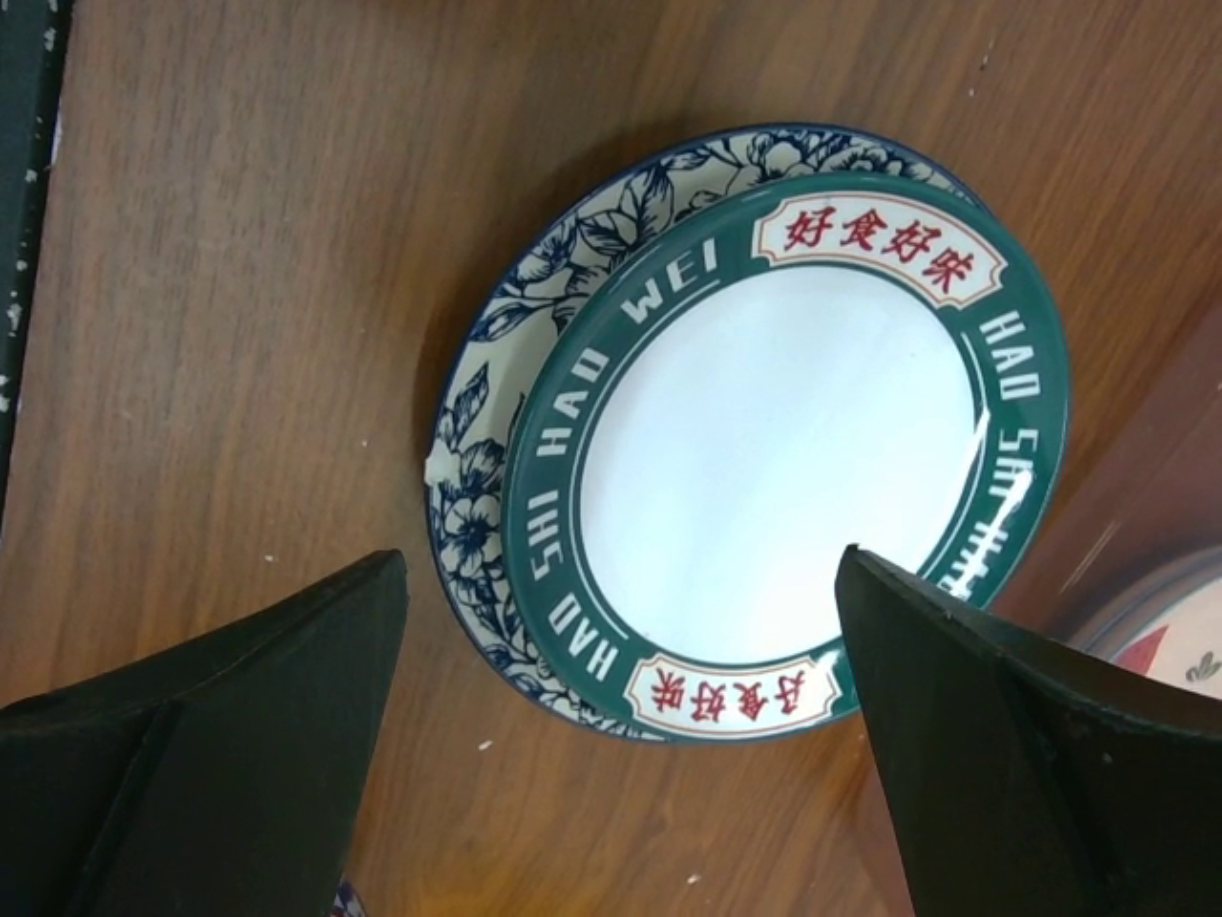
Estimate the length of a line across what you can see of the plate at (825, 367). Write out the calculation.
True size ≈ 19.3 cm
Edge pixels: (538, 647), (1026, 258)
Size in the image = sqrt((1026 - 538)^2 + (647 - 258)^2) = 624 px
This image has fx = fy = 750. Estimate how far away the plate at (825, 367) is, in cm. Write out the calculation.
Depth = focal length * true size / size in the image = 750 * 19.3 / 624 = 23.2 cm
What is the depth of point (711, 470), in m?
0.251
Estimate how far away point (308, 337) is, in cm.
21.3
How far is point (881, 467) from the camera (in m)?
0.268
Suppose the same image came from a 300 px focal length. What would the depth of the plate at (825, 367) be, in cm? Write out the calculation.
Depth = focal length * true size / size in the image = 300 * 19.3 / 624 = 9.3 cm
